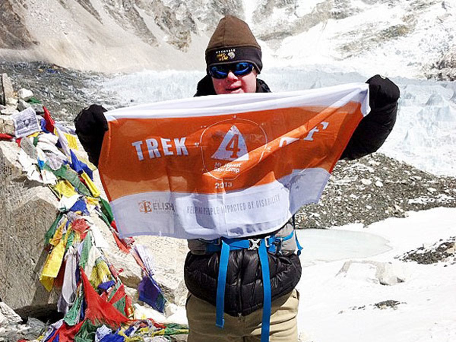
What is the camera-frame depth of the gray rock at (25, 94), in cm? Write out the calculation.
Opposite edges: (17, 94), (33, 94)
True span across the view ~ 14.3 cm
Apparent span = 33 - 17 = 16 px
Focal length ~ 540 px
Depth = focal length * true span / apparent span = 540 * 14.3 / 16 = 482.6 cm
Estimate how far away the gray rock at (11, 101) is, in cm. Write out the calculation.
Opposite edges: (5, 101), (18, 101)
True span across the view ~ 10.8 cm
Apparent span = 18 - 5 = 13 px
Depth = focal length * true span / apparent span = 540 * 10.8 / 13 = 448.6 cm
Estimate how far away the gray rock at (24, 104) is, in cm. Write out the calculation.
Opposite edges: (17, 105), (30, 105)
True span across the view ~ 11.5 cm
Apparent span = 30 - 17 = 13 px
Depth = focal length * true span / apparent span = 540 * 11.5 / 13 = 477.7 cm
